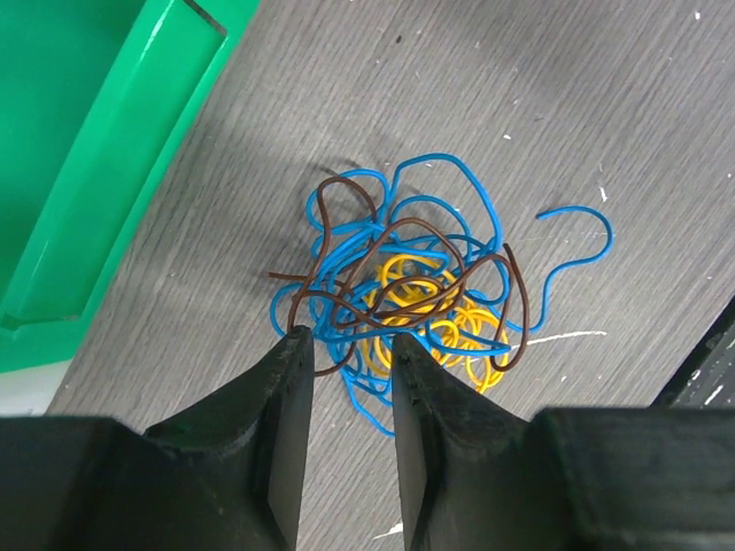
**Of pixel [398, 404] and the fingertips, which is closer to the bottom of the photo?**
Pixel [398, 404] is nearer the bottom of the photo than the fingertips.

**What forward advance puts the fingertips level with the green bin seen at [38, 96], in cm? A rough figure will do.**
5 centimetres.

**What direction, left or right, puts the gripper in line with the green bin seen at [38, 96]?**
Hmm, left.

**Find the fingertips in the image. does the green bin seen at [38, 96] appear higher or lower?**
The green bin seen at [38, 96] is higher in the image.

